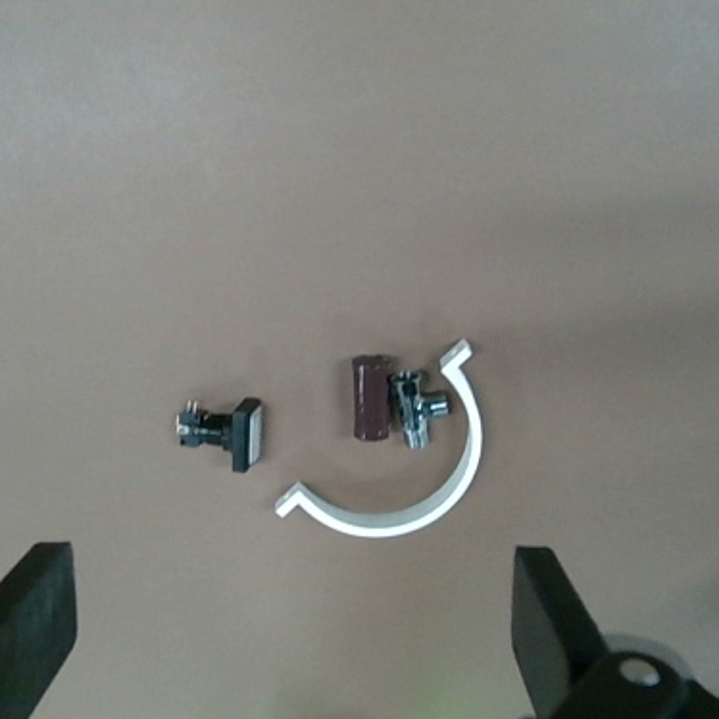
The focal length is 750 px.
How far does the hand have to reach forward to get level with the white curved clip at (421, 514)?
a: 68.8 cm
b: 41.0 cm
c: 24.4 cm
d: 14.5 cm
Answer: b
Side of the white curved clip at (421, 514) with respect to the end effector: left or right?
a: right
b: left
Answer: a
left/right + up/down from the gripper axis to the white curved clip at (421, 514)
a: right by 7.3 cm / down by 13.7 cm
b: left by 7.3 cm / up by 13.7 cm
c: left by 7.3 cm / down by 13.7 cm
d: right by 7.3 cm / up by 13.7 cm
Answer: a
